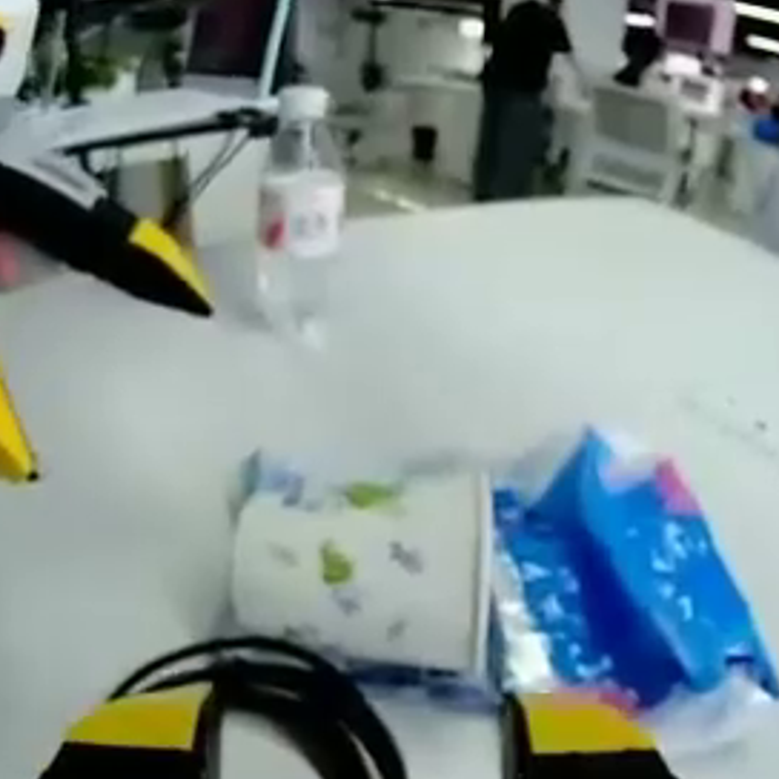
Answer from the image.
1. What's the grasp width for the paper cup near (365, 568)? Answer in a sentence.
I'd say 0.057 metres.
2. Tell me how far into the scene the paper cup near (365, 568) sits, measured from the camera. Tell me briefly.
Maybe 0.180 metres.
